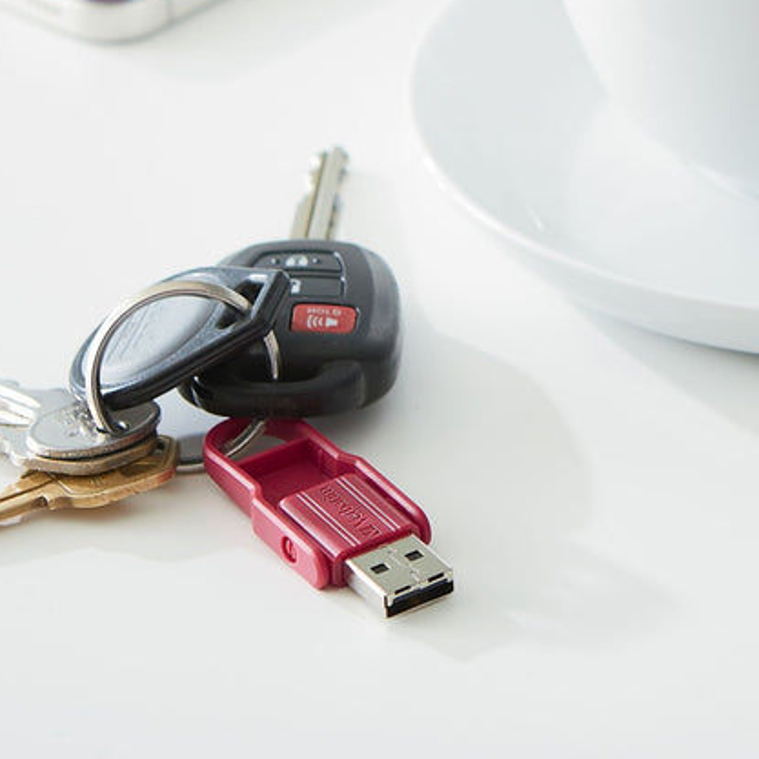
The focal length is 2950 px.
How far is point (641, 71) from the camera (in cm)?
49.3
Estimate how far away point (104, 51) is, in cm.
58.2
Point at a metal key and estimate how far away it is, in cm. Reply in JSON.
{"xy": [31, 503], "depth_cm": 45.8}
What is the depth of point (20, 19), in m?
0.594
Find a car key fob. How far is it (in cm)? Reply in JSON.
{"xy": [310, 333], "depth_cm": 46.9}
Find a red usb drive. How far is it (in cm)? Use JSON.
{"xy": [332, 516], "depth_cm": 44.8}
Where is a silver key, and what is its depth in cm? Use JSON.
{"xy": [26, 425], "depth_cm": 46.9}
